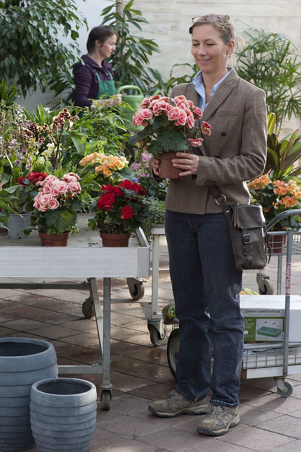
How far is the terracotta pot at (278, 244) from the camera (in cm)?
644.9
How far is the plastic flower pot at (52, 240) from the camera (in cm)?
539.8
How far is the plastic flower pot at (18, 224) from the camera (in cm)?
577.3
